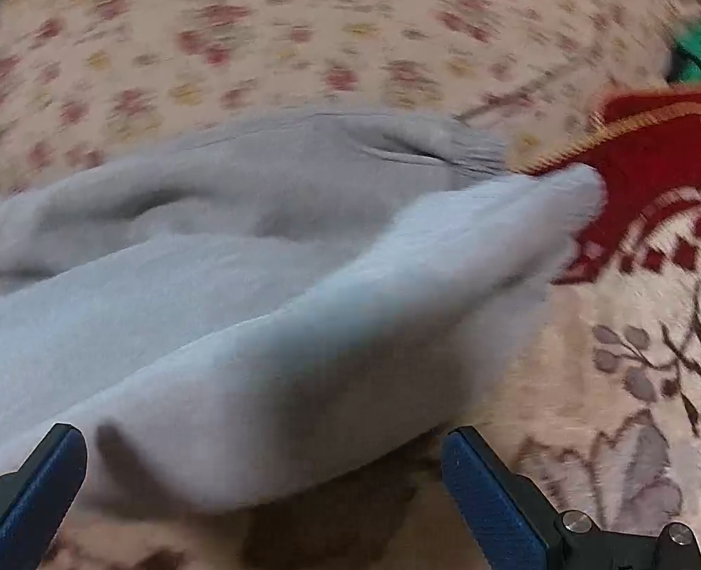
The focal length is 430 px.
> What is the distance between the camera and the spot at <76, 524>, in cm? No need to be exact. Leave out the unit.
15
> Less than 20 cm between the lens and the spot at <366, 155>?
nope
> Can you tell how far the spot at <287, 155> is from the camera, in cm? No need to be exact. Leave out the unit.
33
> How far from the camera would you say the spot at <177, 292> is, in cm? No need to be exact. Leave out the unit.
22
